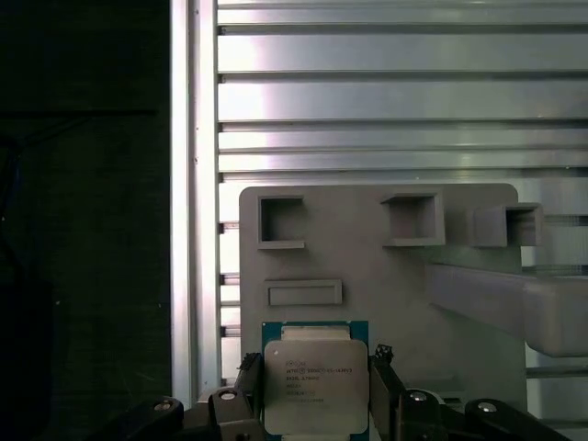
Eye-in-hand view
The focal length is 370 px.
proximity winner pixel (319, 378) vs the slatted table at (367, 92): pixel (319, 378)
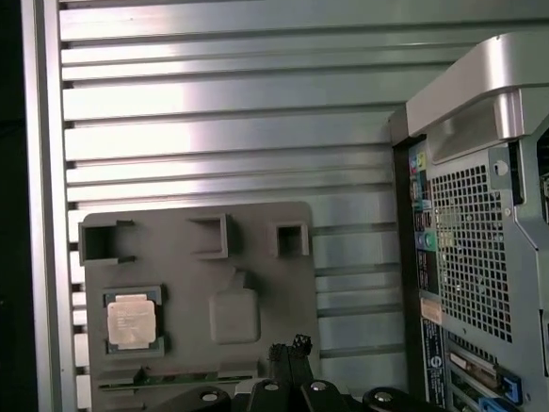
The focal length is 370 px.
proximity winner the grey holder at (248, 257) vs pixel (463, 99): pixel (463, 99)
